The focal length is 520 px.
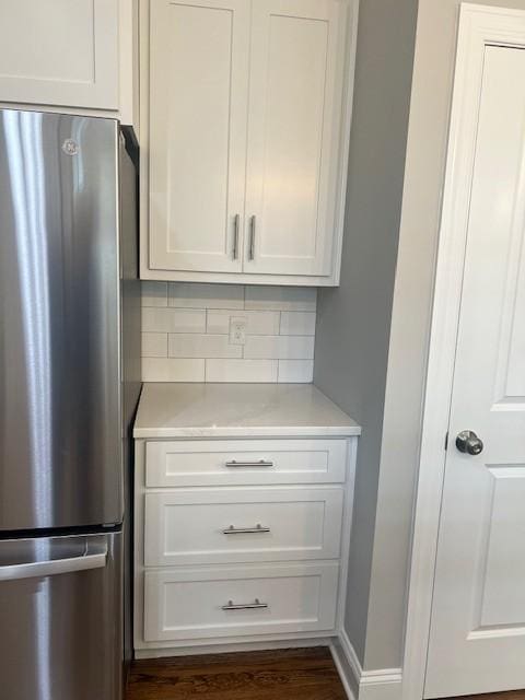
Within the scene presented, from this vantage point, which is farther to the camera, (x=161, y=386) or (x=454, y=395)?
(x=161, y=386)

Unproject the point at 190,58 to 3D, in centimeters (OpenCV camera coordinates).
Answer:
(-24, -99, 176)

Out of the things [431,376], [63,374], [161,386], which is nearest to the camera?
[63,374]

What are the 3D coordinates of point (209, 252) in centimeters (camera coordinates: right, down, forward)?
(-19, -36, 189)

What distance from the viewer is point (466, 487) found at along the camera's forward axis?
158cm

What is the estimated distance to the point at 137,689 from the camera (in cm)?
170

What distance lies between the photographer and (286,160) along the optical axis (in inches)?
74.0

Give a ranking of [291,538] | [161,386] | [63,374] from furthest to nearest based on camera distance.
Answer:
[161,386]
[291,538]
[63,374]

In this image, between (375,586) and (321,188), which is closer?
(375,586)

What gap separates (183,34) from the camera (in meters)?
1.74

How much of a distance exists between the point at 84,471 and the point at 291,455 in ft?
2.22

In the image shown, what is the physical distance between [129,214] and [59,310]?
0.48 m

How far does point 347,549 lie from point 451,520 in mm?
388

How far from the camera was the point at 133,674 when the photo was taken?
176cm

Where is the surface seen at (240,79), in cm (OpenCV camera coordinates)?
(-8, -94, 180)

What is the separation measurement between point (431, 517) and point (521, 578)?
1.31 feet

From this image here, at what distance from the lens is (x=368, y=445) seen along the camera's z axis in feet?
5.38

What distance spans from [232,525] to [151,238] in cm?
103

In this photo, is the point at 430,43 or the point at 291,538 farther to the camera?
the point at 291,538

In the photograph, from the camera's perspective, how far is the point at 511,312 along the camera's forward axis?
1.52 meters

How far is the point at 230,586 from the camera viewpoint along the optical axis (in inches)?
69.1

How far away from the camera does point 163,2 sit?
1713mm

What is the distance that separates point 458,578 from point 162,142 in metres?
1.72
